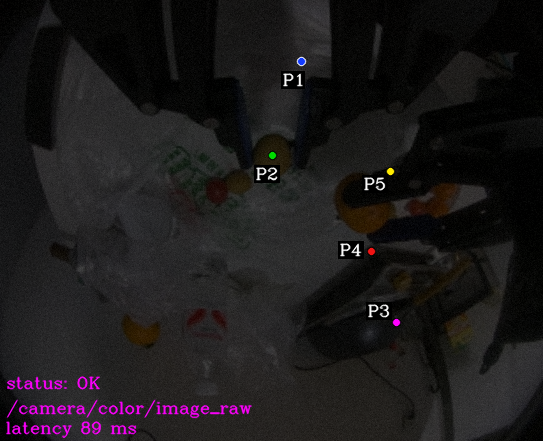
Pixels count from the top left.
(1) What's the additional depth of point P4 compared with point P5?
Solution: 0.29 m
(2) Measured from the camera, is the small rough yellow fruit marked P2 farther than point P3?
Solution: No
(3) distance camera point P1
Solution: 0.14 m
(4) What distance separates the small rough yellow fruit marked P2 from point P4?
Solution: 0.36 m
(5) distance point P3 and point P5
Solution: 0.51 m
